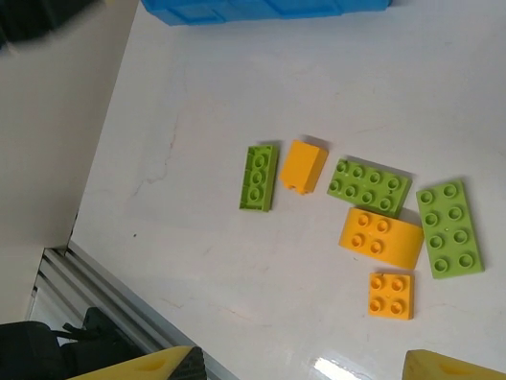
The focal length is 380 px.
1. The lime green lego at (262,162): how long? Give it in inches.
2.5 inches.
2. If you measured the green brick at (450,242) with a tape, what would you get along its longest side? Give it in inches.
2.5 inches.
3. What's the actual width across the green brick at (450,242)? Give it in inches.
1.2 inches.
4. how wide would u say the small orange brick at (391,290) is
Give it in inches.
1.2 inches.
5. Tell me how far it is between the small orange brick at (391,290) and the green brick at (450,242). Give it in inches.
2.1 inches.
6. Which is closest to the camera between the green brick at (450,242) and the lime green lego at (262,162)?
The green brick.
